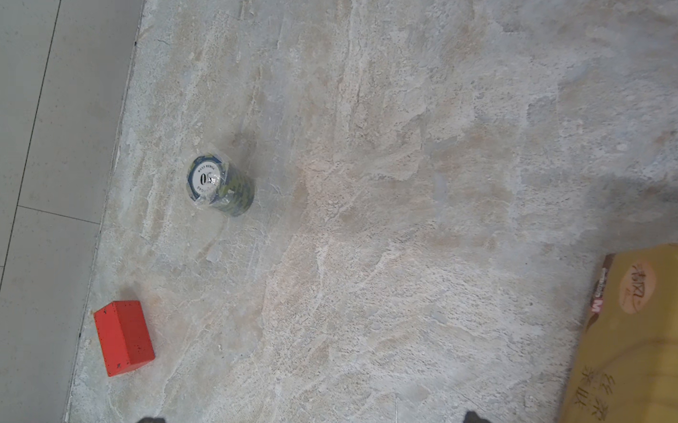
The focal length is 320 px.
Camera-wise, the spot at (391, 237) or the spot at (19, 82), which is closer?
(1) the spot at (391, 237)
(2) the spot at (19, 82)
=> 1
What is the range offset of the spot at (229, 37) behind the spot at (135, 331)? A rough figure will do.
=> 5 centimetres
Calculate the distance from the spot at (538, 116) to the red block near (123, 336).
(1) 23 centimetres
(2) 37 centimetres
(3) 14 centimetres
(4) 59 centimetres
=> 2
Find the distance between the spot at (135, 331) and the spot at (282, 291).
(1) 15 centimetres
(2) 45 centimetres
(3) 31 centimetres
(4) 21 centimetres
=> 1
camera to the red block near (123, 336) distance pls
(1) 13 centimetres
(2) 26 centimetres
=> 2
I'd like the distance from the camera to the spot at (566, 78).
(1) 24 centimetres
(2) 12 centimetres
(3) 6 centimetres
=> 1
